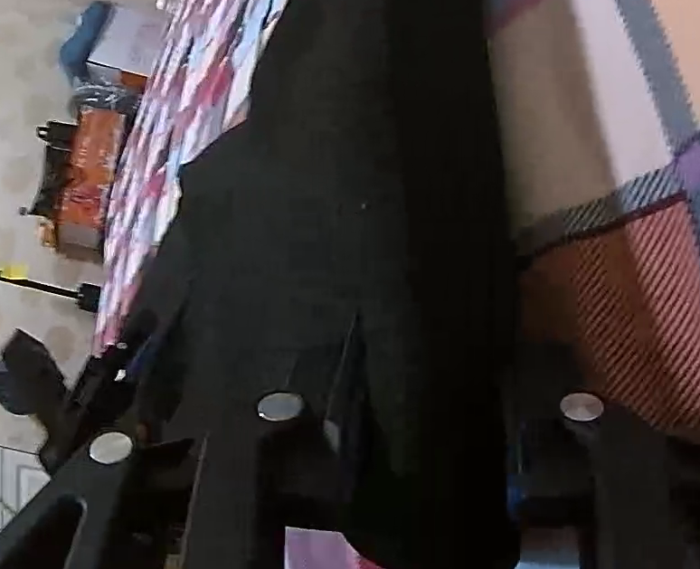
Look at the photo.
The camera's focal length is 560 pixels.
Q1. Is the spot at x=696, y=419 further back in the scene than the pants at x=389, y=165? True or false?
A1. False.

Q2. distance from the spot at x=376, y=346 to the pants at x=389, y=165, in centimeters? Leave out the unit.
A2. 3.4

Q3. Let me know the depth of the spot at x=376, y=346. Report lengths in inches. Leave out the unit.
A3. 3.9

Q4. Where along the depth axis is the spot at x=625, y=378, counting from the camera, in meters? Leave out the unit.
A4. 0.084

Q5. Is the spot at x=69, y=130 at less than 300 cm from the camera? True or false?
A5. True.

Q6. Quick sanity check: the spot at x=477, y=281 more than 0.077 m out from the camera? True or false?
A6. True.

